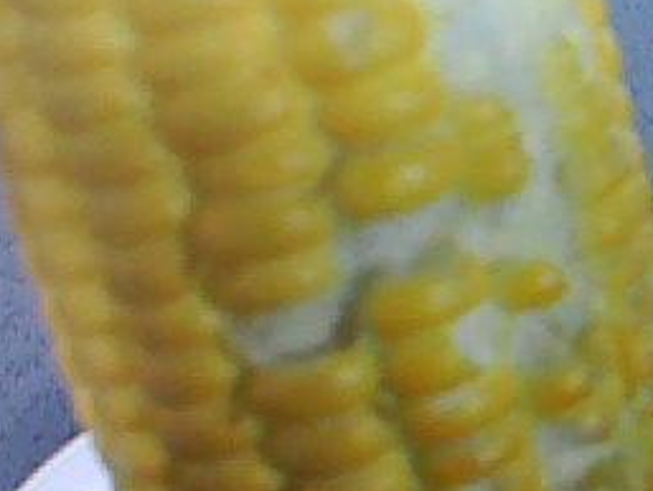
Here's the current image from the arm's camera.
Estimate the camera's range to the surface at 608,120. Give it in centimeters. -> 8.6
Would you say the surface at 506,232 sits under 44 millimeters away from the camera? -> No.
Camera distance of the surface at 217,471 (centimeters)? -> 8.5
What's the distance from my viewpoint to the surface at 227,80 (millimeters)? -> 75
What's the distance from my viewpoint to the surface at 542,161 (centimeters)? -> 8.2
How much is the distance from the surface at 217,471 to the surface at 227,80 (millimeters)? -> 27
